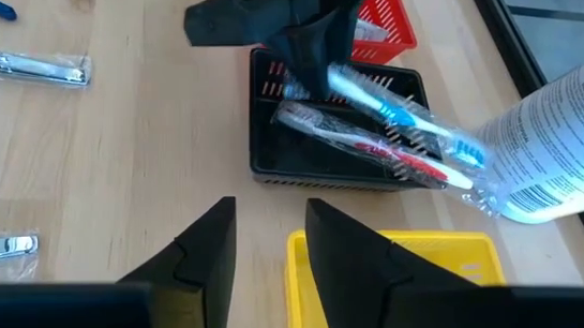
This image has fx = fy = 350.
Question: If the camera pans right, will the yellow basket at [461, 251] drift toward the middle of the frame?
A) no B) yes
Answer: B)

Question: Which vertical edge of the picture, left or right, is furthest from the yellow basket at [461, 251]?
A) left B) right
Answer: A)

